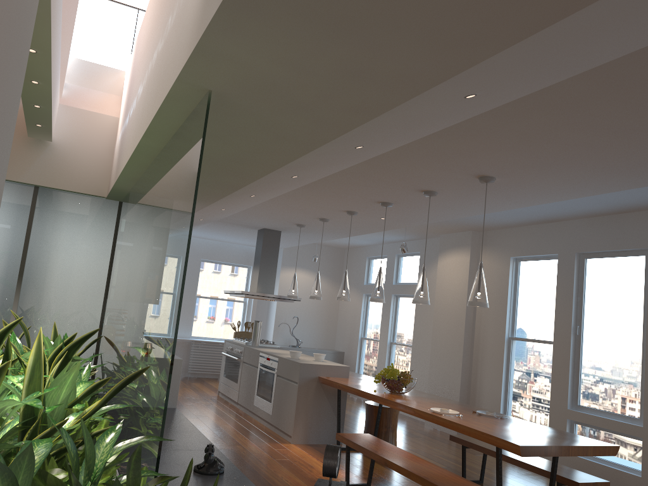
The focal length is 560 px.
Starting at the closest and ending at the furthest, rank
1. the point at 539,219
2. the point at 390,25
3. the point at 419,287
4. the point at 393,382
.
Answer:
the point at 390,25
the point at 419,287
the point at 393,382
the point at 539,219

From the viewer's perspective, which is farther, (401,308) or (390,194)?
(401,308)

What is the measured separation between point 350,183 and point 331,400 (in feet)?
8.18

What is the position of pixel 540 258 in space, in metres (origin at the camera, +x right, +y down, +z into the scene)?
(2.60, 0.19, 6.73)

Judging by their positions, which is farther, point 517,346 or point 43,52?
point 517,346

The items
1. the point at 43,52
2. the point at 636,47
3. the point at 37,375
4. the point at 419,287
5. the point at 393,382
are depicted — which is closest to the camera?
the point at 636,47

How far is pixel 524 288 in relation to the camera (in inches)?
272

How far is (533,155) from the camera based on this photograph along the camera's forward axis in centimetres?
366

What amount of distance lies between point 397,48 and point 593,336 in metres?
5.02

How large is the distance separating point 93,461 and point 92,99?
4545mm

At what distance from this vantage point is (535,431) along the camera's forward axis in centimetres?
396

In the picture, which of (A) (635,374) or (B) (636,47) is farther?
(A) (635,374)

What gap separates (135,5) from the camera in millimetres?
7169

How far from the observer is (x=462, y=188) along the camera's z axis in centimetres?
470

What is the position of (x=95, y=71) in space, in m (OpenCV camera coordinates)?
(-2.35, -1.77, 5.77)

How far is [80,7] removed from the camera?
6.88m

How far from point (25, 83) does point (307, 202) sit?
291 cm

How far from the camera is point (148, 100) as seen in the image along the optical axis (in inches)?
130

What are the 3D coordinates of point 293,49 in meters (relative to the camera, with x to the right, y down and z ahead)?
(-0.11, -0.69, 2.00)

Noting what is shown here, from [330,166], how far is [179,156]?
4.86 feet

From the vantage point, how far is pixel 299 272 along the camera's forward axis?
10694 mm

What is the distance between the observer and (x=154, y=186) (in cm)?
357

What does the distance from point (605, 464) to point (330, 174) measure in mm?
3952
